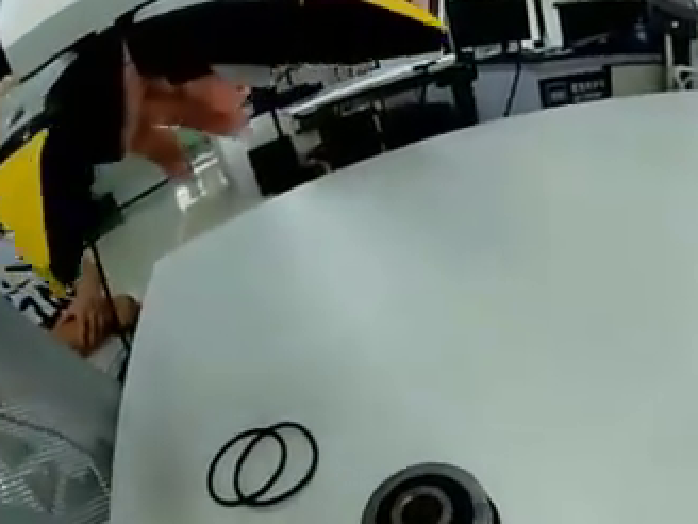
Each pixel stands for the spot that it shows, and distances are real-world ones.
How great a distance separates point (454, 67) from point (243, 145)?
2.883m

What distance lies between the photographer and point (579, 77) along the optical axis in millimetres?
1739

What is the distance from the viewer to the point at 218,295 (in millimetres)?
368

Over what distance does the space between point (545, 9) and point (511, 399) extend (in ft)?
12.537

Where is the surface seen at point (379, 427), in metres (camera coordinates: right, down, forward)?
(0.012, 0.069, 0.181)

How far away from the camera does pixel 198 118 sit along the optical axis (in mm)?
187

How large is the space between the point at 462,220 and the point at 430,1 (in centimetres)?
47.0

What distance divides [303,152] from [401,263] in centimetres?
320.2

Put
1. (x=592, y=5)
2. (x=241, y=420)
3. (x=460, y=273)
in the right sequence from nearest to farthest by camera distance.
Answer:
1. (x=241, y=420)
2. (x=460, y=273)
3. (x=592, y=5)

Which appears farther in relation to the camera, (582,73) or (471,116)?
(582,73)

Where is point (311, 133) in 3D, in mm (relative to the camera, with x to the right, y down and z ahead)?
(-320, -974, 3334)

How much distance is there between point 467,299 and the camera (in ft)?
0.798

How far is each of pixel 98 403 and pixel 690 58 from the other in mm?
2513

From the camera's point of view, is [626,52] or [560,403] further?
[626,52]

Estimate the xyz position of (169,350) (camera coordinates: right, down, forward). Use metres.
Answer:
(-0.137, 0.057, 0.315)

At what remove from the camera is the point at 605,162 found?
38.2cm

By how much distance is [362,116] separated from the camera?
9.353ft

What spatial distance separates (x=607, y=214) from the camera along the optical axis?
0.945 feet

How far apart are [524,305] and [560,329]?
2.9 centimetres

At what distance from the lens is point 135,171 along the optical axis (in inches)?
175.40

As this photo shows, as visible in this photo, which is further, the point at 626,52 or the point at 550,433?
the point at 626,52

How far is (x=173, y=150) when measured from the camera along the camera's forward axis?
0.688 feet

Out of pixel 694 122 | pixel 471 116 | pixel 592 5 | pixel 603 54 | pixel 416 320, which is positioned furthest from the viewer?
pixel 592 5
